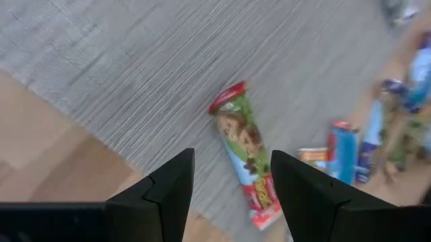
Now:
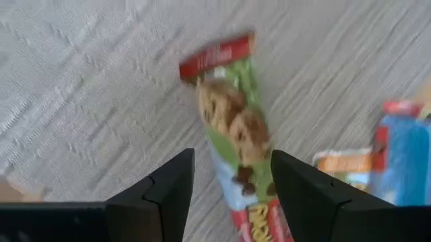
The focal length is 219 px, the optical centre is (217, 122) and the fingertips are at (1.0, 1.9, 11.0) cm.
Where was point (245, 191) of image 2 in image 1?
[252, 172]
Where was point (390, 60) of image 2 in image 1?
[333, 93]
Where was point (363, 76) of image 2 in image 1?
[319, 103]
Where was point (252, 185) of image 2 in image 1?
[255, 168]
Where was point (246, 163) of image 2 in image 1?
[250, 156]
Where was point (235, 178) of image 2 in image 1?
[245, 165]
